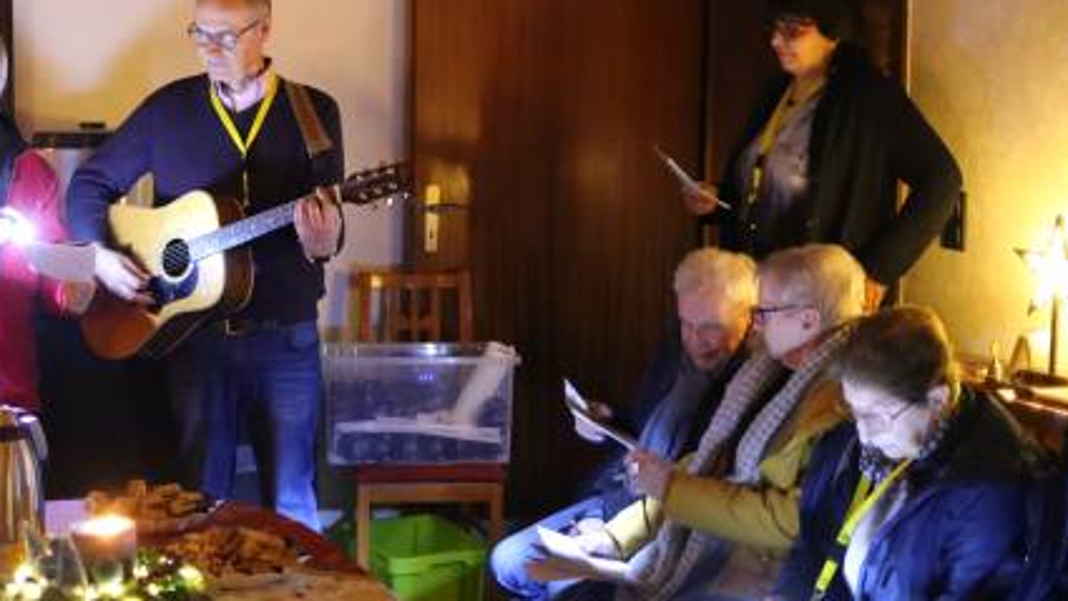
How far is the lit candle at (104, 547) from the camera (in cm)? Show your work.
Edges: (105, 513), (105, 581)
True size ≈ 9.6 cm
Size in pixels = 581 - 513 = 68 px
Focal length ≈ 1580 px
Distance from the camera = focal length × true size / size in pixels = 1580 × 9.6 / 68 = 223.1 cm
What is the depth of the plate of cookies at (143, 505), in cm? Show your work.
Edges: (85, 507), (216, 507)
True size ≈ 21.5 cm
Size in pixels = 216 - 85 = 131 px
Distance from the camera = focal length × true size / size in pixels = 1580 × 21.5 / 131 = 259.3 cm
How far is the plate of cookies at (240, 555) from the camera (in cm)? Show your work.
Edges: (165, 552), (297, 552)
True size ≈ 20.0 cm
Size in pixels = 297 - 165 = 132 px
Distance from the camera = focal length × true size / size in pixels = 1580 × 20.0 / 132 = 239.4 cm
